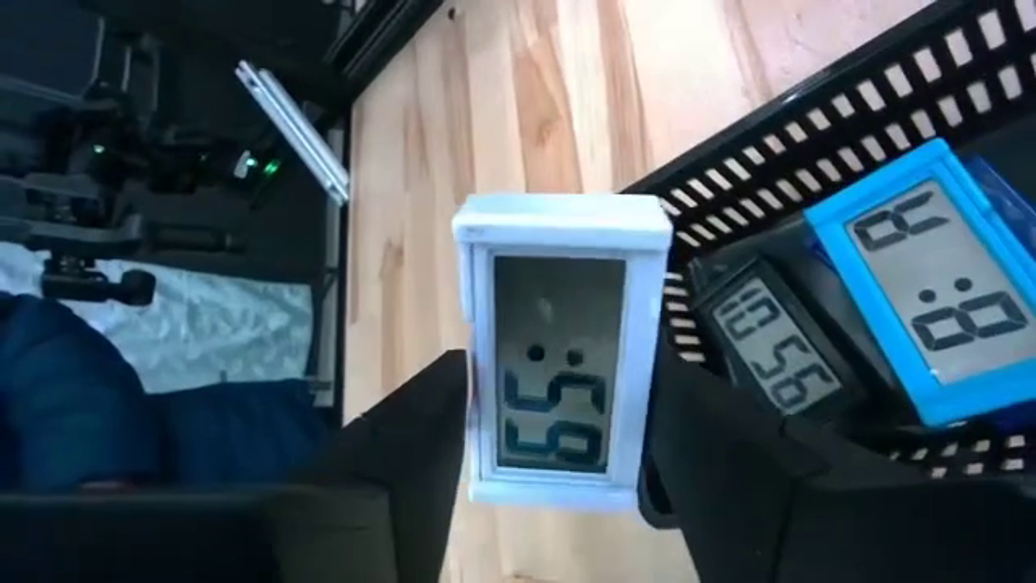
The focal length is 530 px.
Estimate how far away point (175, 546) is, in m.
0.035
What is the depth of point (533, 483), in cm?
10.5
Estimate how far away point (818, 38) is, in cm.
20.6
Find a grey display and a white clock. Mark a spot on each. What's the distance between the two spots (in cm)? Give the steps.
Grey display: pixel (962, 308), depth ≈ 12.3 cm
White clock: pixel (562, 253), depth ≈ 8.9 cm
Offset across the image ≈ 9.8 cm
Depth offset = 12.3 - 8.9 = 3.4 cm
Distance = sqrt(offset across the image^2 + depth offset^2) = sqrt(9.8^2 + 3.4^2) = 10.4 cm
